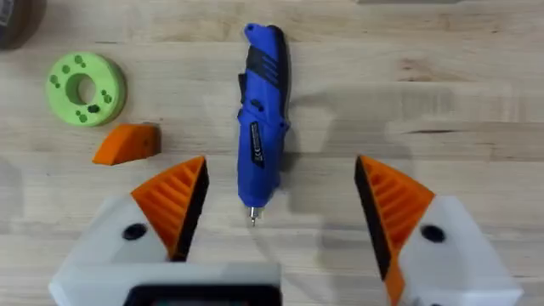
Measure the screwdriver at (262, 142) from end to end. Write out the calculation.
Real size ≈ 19.9 cm
Edges: (261, 207), (265, 26)
Size in the image = √((265 − 261)² + (207 − 26)²) = 181 px
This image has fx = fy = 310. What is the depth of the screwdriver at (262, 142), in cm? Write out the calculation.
Distance from the camera = focal length × real size ÷ size in the image = 310 × 19.9 ÷ 181 = 34.1 cm
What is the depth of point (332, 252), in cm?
38.3
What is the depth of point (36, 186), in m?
0.40
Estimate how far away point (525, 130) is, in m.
0.36
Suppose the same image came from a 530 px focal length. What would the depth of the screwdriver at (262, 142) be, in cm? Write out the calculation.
Distance from the camera = focal length × real size ÷ size in the image = 530 × 19.9 ÷ 181 = 58.3 cm
